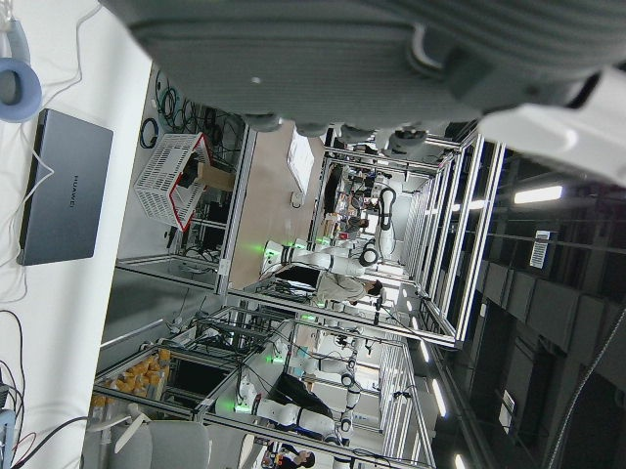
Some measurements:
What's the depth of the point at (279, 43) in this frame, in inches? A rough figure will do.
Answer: 4 in
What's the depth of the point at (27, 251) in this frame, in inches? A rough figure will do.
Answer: 35 in
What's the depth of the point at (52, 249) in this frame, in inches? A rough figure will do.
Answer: 36 in
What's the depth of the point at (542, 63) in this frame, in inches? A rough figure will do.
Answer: 3 in
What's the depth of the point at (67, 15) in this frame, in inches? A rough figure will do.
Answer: 34 in
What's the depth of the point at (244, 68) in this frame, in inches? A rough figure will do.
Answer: 4 in
